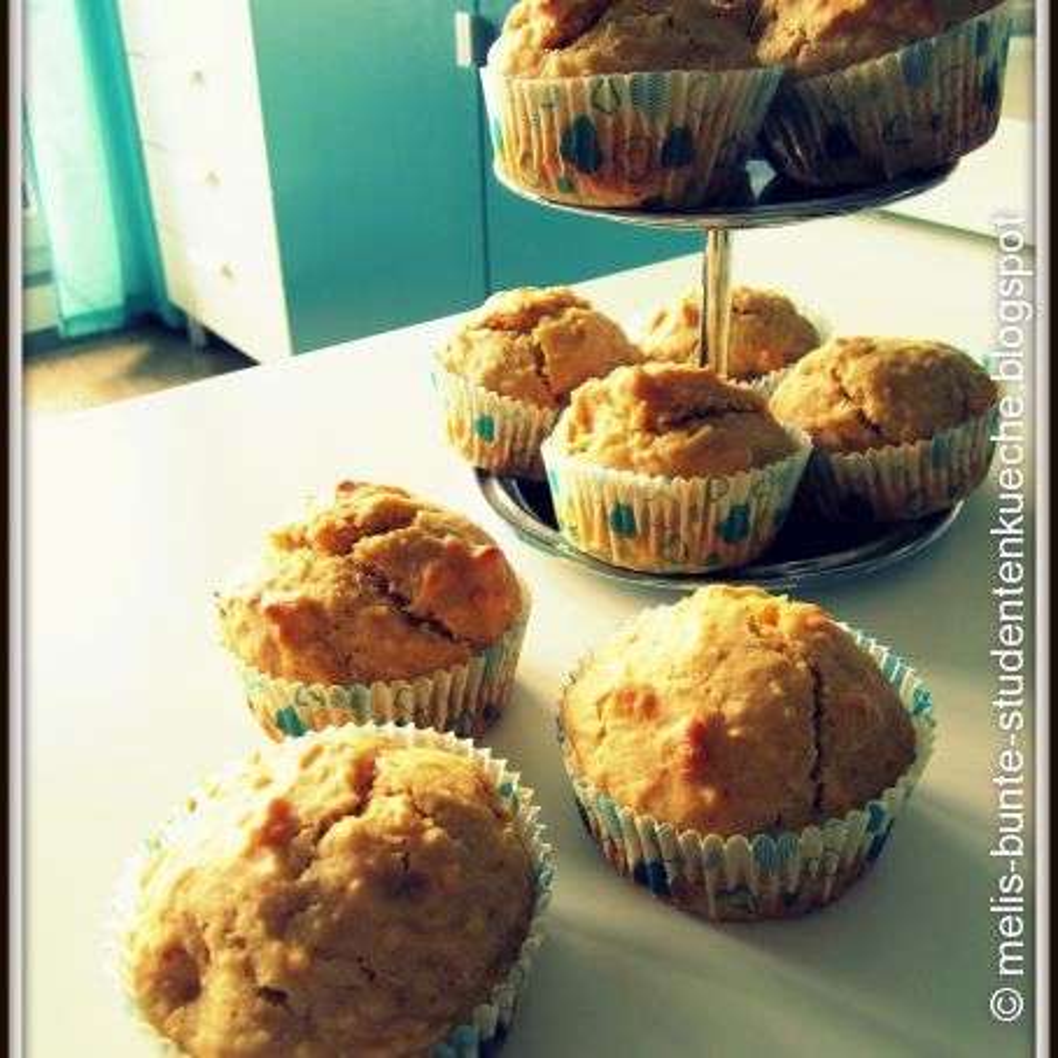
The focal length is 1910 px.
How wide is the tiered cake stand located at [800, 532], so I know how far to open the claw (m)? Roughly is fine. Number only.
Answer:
0.12
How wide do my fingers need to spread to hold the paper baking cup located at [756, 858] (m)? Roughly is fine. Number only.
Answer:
0.07
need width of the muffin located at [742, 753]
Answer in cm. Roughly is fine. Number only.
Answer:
7
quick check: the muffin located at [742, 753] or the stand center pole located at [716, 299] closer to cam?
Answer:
muffin
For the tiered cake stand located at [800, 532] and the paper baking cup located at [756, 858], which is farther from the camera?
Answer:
tiered cake stand
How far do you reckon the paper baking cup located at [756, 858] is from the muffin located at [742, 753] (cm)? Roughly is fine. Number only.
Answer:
2
